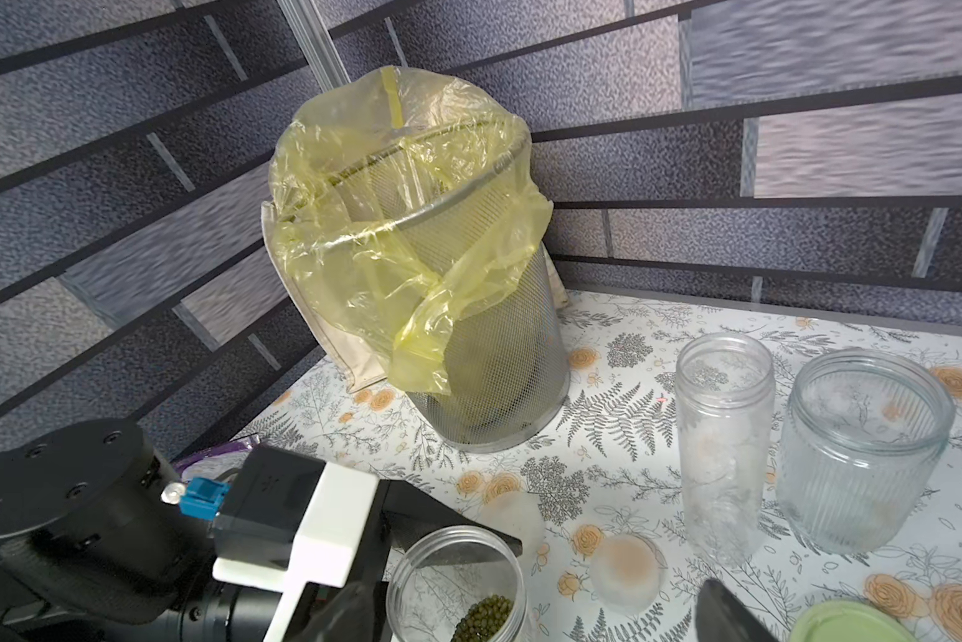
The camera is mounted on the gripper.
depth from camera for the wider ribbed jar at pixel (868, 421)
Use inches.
9.8 in
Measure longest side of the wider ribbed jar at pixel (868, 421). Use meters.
0.137 m
